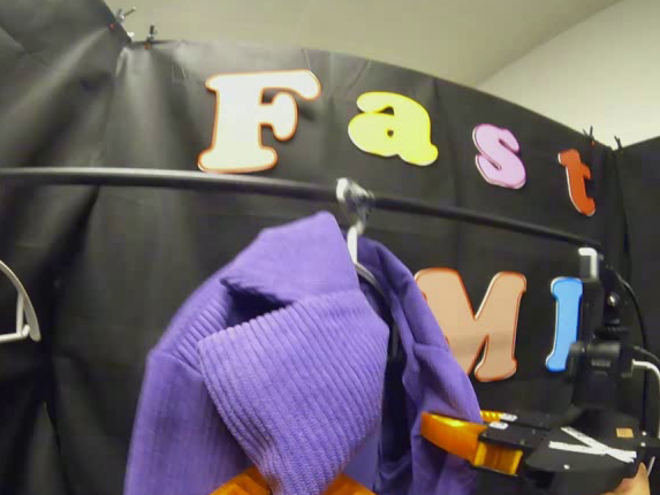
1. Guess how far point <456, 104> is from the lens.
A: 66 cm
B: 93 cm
B
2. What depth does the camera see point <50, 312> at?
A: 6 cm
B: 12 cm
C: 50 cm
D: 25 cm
C
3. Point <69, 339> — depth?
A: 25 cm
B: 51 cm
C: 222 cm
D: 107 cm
B
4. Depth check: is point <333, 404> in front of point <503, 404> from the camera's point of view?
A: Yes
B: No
A
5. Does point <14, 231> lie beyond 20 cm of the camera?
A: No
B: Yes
B
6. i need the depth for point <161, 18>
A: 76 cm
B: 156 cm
B
